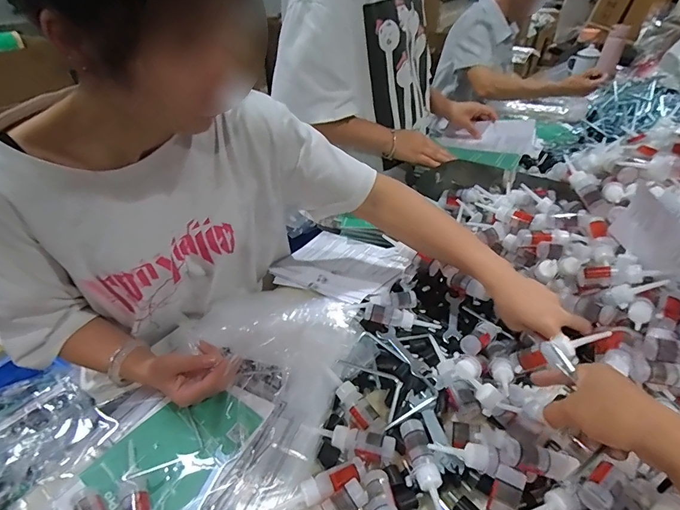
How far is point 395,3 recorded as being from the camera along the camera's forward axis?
79.3 cm

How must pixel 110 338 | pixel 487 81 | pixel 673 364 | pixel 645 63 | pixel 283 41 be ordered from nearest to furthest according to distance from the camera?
pixel 673 364
pixel 110 338
pixel 283 41
pixel 487 81
pixel 645 63

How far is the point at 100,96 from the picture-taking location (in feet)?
1.299

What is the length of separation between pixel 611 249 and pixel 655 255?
0.057 m

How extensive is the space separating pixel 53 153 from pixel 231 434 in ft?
1.273

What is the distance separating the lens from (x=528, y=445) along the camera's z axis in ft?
1.340

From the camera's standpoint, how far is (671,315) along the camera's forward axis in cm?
49.5

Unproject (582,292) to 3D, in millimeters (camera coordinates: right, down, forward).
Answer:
(332, 52, 558)

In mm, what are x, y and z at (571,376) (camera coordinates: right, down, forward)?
(206, 108, 359)

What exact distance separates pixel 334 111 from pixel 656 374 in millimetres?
603

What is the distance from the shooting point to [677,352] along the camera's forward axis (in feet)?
1.518

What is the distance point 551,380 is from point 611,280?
0.698ft

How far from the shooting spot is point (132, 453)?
1.516 feet

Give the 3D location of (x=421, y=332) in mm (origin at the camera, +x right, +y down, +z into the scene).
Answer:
(119, 113, 589)

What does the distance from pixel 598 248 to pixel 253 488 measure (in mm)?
553

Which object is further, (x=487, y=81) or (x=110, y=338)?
(x=487, y=81)

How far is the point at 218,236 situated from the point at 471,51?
112.6cm

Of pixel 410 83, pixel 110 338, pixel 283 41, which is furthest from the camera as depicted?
pixel 410 83

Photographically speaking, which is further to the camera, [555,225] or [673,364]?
[555,225]

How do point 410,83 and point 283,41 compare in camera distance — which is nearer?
point 283,41

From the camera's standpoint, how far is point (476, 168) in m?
0.791

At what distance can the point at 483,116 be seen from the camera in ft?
3.312

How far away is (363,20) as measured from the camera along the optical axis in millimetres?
752
